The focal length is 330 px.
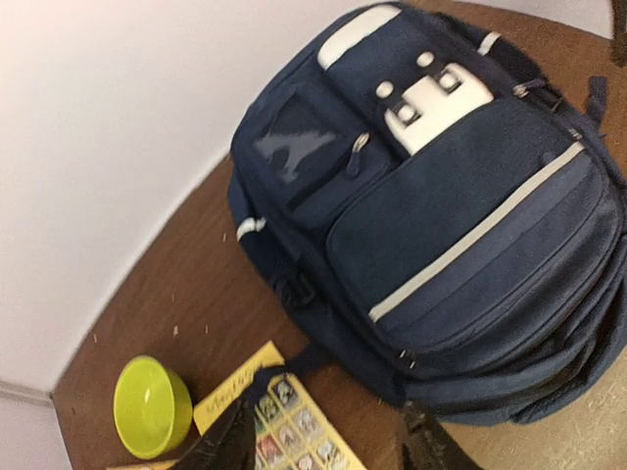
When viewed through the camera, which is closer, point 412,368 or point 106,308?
point 412,368

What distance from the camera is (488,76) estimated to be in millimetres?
285

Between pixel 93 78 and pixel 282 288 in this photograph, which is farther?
pixel 93 78

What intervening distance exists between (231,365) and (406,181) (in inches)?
10.26

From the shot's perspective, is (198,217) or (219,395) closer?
(219,395)

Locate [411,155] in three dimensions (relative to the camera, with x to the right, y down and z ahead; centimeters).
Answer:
(8.2, -8.2, 28.8)

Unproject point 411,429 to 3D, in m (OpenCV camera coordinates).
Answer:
(0.026, 0.054, 0.084)

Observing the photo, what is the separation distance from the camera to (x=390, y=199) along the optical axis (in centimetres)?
27.9

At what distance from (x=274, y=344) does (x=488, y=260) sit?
0.220 metres

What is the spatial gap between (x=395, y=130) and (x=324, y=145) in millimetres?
76

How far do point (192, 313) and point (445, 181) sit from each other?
0.329m

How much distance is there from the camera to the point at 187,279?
420 mm

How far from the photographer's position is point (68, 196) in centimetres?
39.6

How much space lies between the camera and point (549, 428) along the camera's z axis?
0.631ft

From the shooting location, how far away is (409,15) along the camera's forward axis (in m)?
0.313

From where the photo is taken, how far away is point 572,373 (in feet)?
0.547

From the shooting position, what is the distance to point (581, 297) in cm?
17.9
